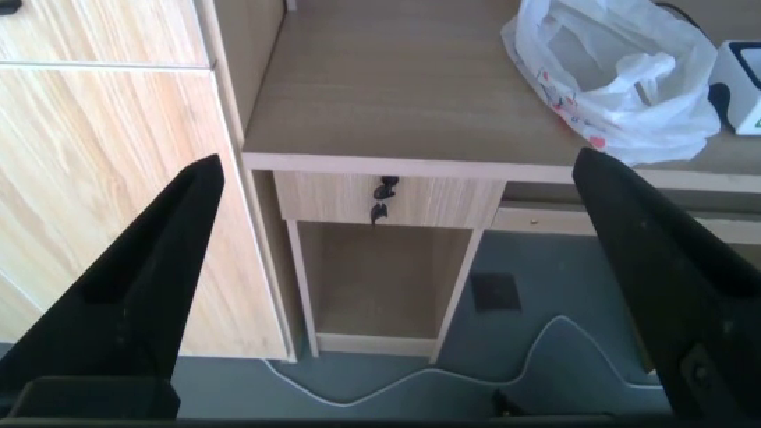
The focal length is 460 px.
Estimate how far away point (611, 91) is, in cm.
46.3
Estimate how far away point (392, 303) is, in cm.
95.6
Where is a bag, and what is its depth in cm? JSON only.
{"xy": [637, 115], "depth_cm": 46.0}
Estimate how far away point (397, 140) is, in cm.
51.4
